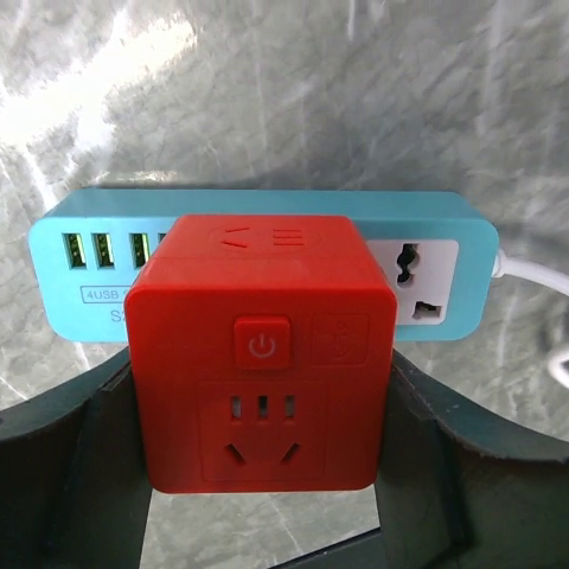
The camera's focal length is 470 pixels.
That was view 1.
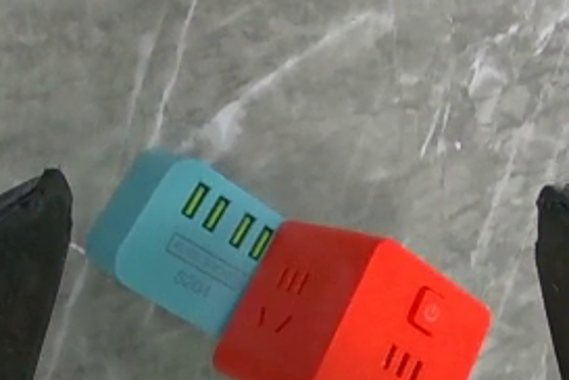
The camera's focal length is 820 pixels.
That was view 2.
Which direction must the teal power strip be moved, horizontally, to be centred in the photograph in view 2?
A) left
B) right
B
